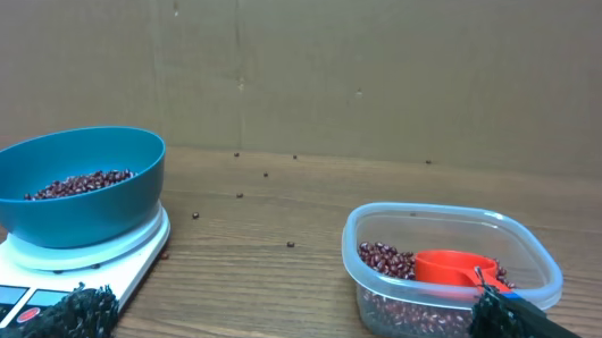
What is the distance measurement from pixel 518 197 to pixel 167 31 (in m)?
0.578

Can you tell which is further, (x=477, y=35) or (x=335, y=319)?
(x=477, y=35)

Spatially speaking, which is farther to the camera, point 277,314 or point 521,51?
point 521,51

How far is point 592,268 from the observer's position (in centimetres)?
38.4

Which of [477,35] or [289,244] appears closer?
[289,244]

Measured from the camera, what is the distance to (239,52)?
578 millimetres

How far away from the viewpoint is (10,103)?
2.185ft

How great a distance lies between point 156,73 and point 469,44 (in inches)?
19.24

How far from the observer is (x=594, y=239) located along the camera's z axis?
0.430 m

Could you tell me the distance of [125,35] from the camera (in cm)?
58.9

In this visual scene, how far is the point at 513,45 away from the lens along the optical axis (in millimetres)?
525

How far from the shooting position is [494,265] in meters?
0.289

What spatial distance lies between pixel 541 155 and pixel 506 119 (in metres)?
0.087

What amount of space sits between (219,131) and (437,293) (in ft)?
1.564

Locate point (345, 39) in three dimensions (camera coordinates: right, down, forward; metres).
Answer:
(0.067, -0.193, 0.551)

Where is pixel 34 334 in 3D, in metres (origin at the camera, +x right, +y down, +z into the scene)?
(-0.049, 0.031, 0.067)

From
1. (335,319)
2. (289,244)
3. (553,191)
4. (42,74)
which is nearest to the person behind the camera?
(335,319)

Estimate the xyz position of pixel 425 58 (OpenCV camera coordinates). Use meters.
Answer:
(0.184, -0.164, 0.548)

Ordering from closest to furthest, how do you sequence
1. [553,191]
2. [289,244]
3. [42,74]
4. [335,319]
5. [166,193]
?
1. [335,319]
2. [289,244]
3. [166,193]
4. [553,191]
5. [42,74]

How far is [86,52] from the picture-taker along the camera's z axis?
60.8 centimetres

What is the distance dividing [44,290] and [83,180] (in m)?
0.141

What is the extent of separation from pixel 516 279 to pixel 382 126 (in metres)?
0.334

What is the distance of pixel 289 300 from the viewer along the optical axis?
0.334 m
